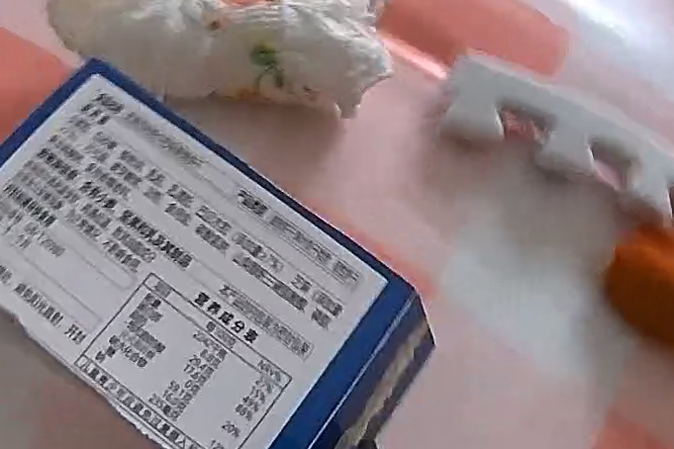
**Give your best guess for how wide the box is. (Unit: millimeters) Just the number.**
51

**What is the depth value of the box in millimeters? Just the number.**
110

